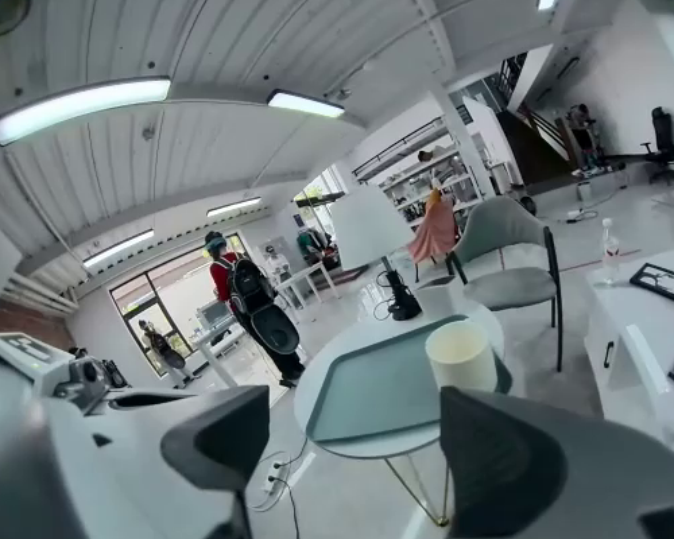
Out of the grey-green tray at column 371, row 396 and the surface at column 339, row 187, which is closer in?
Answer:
the grey-green tray at column 371, row 396
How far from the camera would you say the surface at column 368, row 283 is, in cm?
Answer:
362.2 cm
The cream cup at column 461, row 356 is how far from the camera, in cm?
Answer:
19.8 cm
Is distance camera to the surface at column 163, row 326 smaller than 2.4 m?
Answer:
nope
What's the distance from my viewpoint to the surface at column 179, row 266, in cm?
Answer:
417.3 cm
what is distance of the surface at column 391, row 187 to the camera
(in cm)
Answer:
352.7 cm
